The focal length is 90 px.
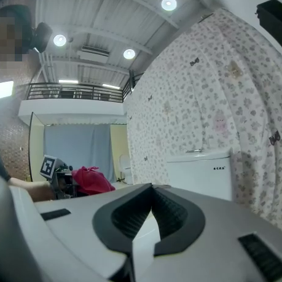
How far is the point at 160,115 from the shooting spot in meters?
0.879

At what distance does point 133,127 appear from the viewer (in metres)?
1.423

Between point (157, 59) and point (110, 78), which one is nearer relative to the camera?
point (157, 59)

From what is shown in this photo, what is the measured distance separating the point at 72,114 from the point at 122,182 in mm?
2897

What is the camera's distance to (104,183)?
0.248 meters

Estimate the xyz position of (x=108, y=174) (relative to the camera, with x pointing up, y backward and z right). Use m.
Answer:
(-0.955, -2.526, -0.933)

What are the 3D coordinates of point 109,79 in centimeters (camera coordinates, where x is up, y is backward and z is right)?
(308.6, -412.1, -168.8)

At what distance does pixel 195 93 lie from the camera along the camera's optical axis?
1.807 feet

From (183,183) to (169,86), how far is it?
0.793m

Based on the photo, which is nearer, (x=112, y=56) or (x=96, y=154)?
(x=96, y=154)

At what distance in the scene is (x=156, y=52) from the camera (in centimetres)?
307.9

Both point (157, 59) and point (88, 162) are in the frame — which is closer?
point (157, 59)

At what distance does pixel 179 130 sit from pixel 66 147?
2829 mm

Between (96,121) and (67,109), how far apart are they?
3.891 feet

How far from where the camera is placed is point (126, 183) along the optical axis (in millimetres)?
2454

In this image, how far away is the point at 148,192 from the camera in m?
0.098

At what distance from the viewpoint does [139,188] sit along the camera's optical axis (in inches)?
3.81
